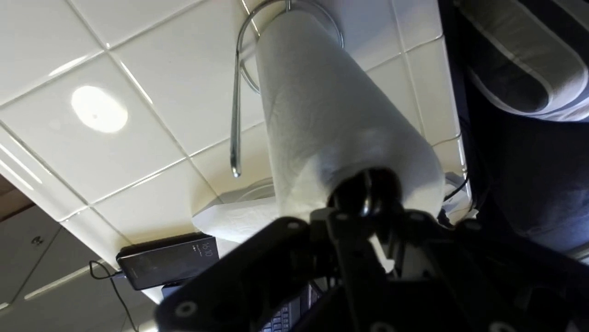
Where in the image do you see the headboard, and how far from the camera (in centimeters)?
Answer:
headboard not found
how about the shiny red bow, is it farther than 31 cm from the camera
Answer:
not found
